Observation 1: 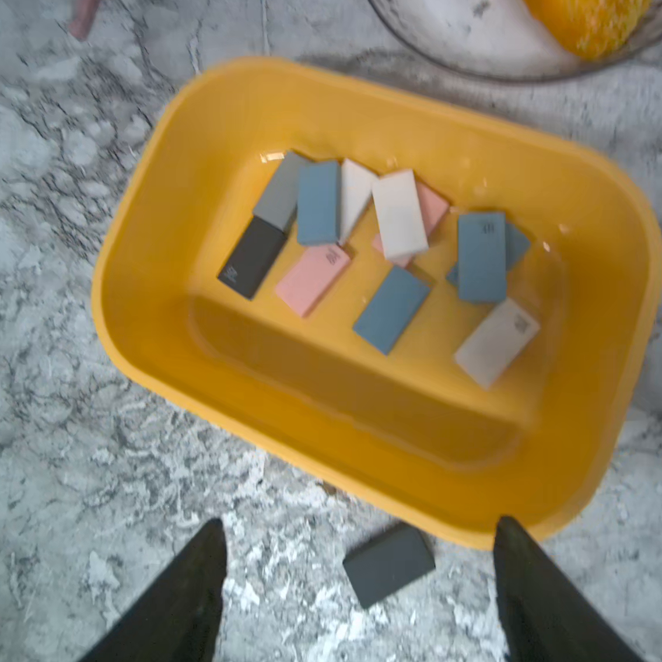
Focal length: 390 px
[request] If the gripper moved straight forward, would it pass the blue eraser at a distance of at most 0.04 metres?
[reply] Yes.
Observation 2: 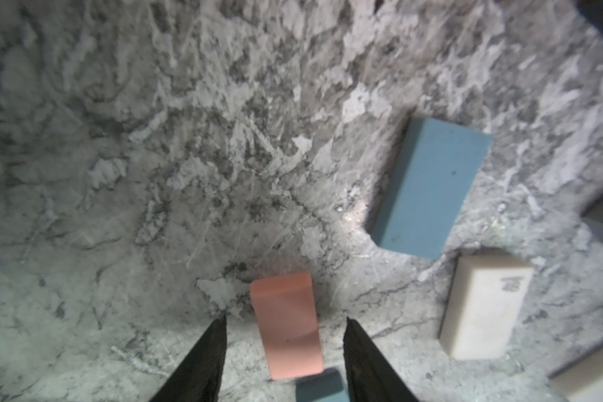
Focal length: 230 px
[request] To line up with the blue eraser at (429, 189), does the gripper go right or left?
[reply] Right.
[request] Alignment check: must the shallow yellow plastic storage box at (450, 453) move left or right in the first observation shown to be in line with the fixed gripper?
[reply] Left.
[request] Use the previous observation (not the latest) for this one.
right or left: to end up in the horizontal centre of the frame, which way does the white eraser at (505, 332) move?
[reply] Left.
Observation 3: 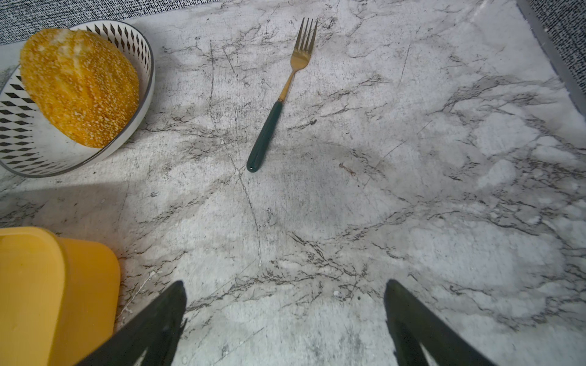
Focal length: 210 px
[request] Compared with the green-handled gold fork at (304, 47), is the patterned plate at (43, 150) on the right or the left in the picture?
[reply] Left.
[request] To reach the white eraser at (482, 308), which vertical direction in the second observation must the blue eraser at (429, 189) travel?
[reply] Down.
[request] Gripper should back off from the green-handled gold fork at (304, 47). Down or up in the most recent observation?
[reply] Down.
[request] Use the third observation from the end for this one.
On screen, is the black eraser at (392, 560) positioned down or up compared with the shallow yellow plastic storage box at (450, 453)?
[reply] Down.
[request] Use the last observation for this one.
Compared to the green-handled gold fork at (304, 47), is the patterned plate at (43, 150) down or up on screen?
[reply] Down.
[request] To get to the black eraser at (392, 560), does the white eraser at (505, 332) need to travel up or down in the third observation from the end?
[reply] Down.
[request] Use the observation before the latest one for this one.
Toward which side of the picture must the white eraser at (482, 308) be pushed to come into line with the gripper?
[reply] Left.
